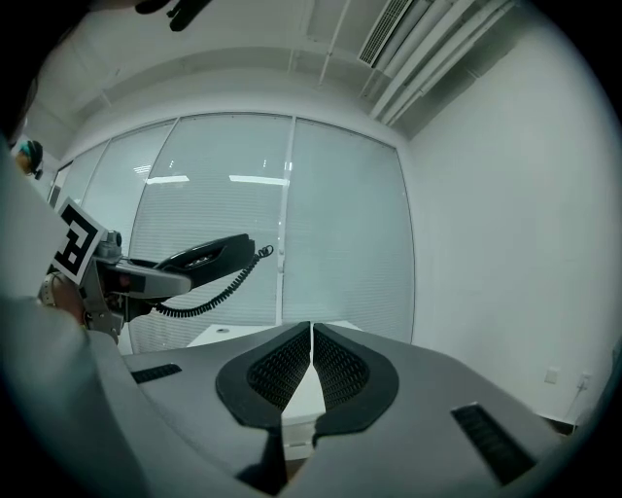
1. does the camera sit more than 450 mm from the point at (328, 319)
yes
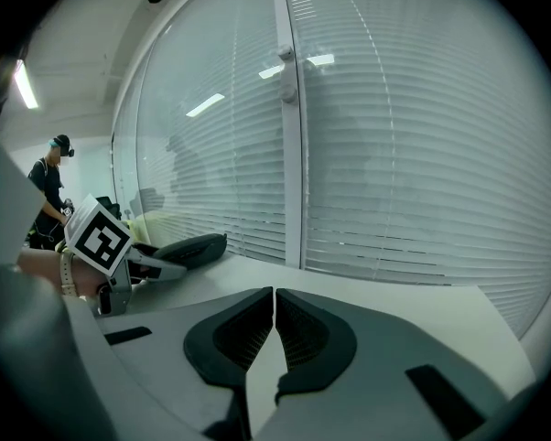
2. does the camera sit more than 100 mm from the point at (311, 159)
yes
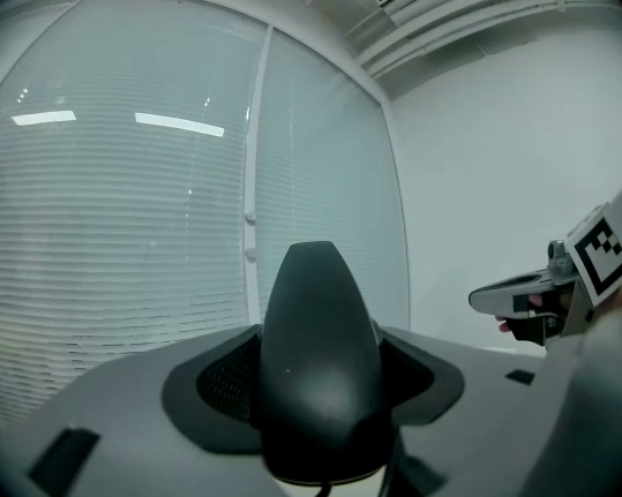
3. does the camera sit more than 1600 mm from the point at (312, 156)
no
